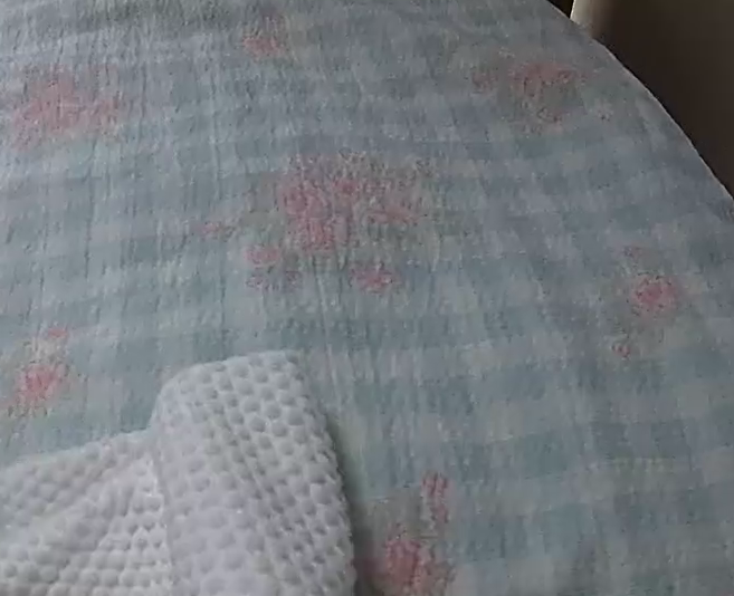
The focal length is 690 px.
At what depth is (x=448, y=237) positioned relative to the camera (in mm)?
190

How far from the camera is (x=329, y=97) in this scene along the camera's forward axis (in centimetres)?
22.8

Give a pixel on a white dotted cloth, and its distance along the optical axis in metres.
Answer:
(245, 570), 0.104 metres

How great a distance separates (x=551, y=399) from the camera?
0.160 meters

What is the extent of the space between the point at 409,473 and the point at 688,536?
0.068 m

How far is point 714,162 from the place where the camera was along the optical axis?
437mm

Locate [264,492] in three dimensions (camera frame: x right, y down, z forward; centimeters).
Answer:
(-1.9, 3.6, 12.2)

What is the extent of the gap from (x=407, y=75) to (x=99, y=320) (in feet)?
0.455

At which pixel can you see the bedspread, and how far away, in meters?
[358, 146], 0.212 meters

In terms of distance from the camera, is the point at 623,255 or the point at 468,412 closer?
the point at 468,412

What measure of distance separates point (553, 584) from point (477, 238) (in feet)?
0.312

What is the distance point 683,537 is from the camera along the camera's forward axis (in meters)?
0.139

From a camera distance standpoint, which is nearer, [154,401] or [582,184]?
[154,401]

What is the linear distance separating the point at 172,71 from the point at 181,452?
160 mm

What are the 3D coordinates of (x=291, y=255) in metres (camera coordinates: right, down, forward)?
(-0.020, -0.012, 0.183)

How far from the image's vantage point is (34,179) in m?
0.201

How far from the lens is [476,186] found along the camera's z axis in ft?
0.668

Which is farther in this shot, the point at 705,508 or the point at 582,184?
the point at 582,184

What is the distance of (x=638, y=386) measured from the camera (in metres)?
0.163
